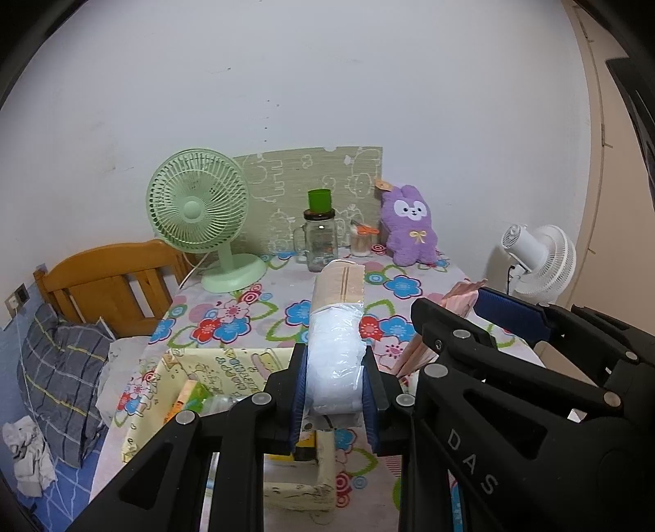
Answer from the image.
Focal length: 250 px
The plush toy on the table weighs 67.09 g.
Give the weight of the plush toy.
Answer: 67.09 g
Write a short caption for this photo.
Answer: Robot gripper at a floral-covered table
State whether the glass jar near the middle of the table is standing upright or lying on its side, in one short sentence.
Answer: The glass jar is standing upright.
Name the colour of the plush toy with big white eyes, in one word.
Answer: Purple
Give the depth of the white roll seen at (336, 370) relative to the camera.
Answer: 10.2 centimeters
